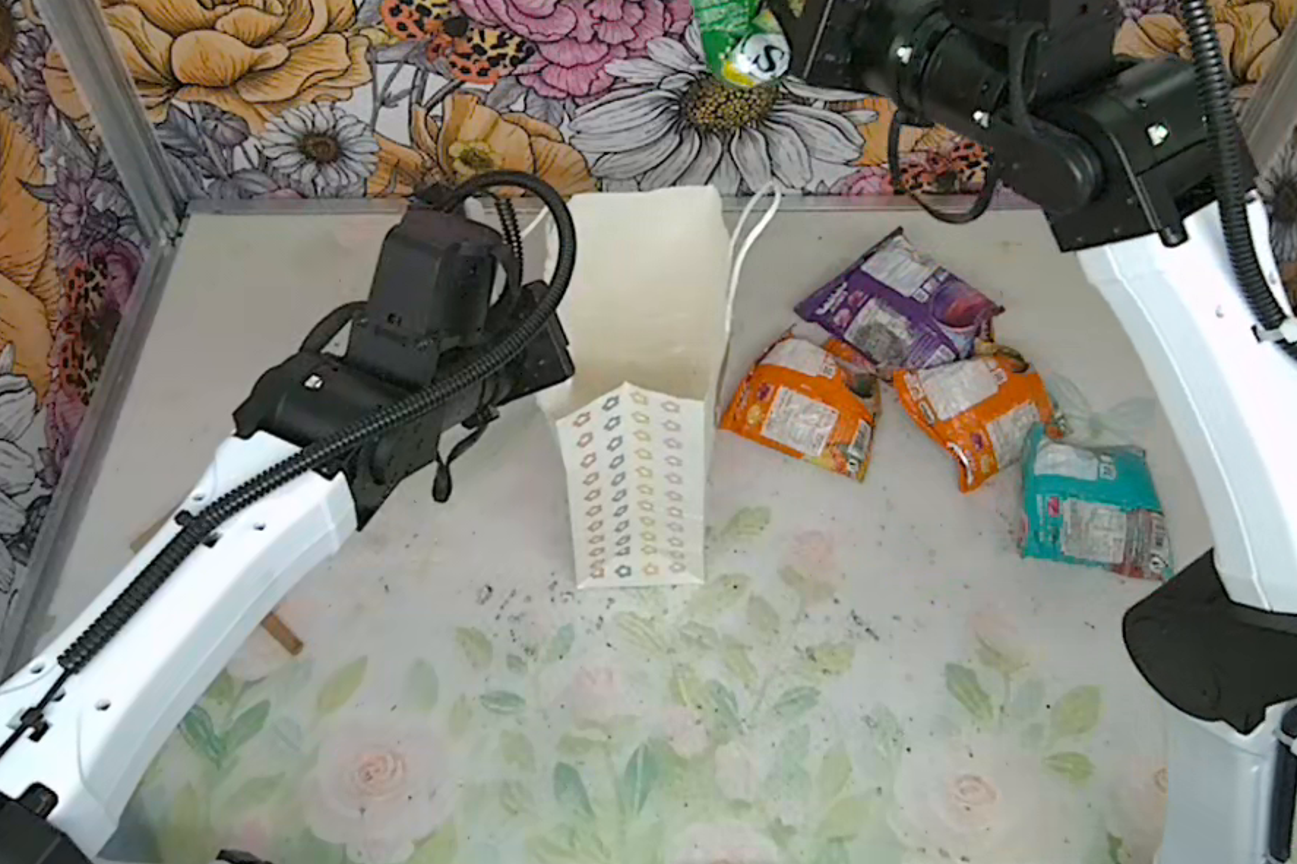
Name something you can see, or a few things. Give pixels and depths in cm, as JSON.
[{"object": "teal snack packet", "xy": [1074, 506], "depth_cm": 95.0}, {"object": "purple snack packet", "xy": [900, 307], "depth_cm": 105.4}]
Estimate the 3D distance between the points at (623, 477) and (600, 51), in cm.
47.9
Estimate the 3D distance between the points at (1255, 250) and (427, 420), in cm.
39.0
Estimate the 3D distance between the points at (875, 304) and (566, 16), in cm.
41.1
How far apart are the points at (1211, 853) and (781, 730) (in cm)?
33.5
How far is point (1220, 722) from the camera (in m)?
0.530
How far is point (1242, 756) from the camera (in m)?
0.557
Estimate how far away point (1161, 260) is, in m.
0.461
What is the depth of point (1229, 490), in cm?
49.1
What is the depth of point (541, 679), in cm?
89.6
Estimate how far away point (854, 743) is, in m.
0.868
